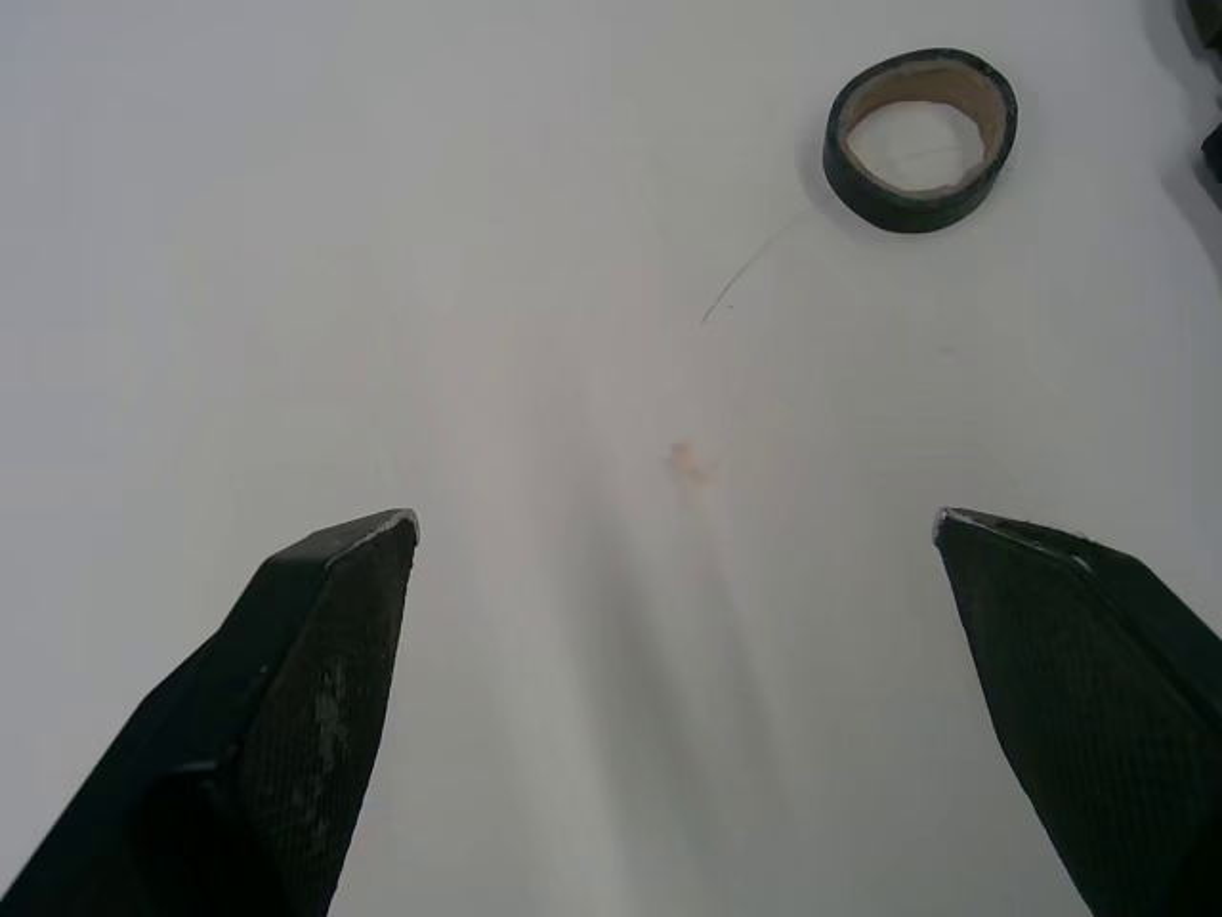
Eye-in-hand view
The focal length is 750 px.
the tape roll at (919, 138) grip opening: 4.2 cm.
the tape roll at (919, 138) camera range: 18.3 cm.
